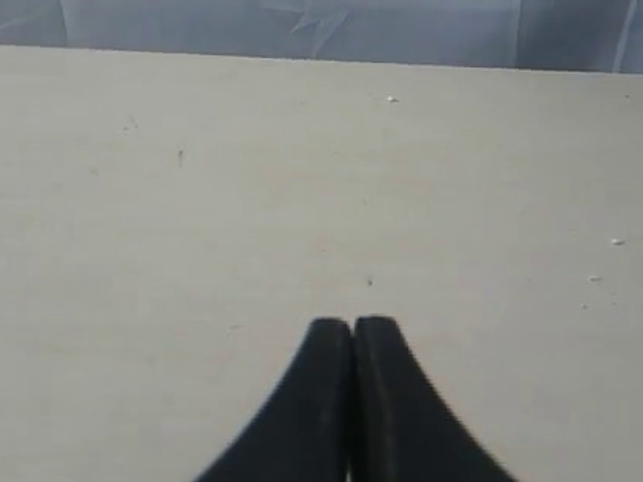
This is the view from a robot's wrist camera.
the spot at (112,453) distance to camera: 0.340 metres.
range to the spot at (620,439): 0.352 metres.
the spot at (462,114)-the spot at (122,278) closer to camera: The spot at (122,278).
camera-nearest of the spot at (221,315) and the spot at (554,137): The spot at (221,315).
